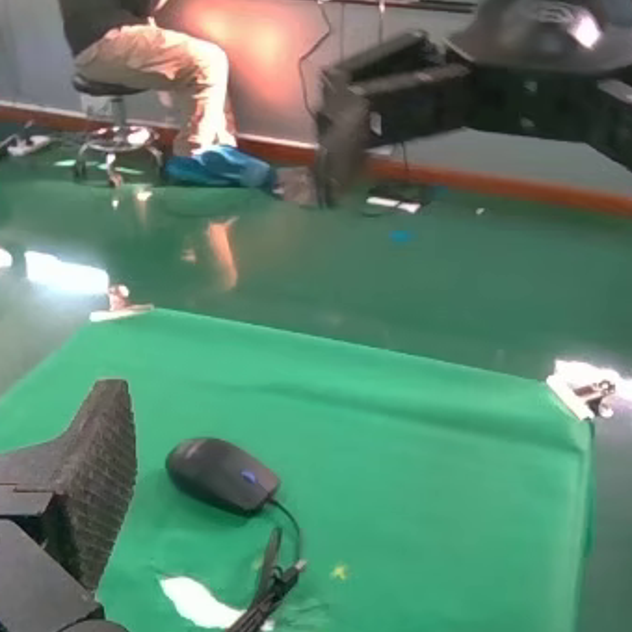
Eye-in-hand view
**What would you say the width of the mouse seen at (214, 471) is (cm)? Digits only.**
5.3

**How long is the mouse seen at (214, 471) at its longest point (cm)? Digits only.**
9.9

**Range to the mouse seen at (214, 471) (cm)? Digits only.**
70.0

